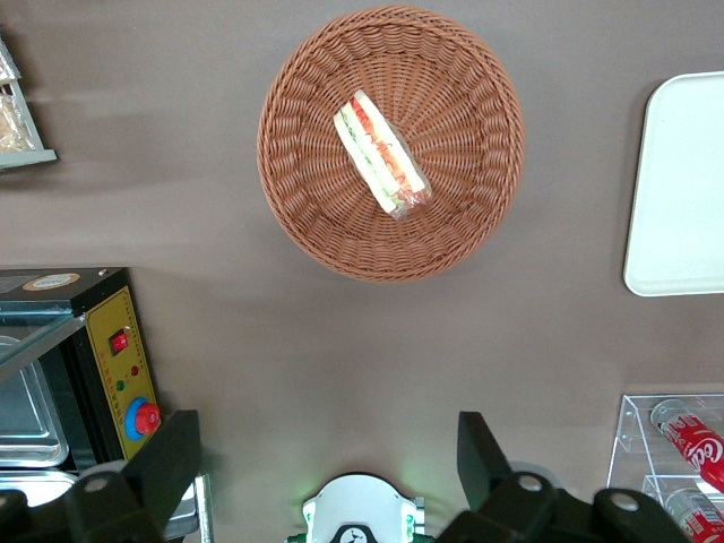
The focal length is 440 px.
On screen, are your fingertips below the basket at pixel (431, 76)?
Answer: yes
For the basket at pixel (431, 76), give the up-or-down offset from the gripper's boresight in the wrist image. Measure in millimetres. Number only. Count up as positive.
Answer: 220
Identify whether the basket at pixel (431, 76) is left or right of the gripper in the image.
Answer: right
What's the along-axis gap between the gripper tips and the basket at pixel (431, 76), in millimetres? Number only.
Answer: 368
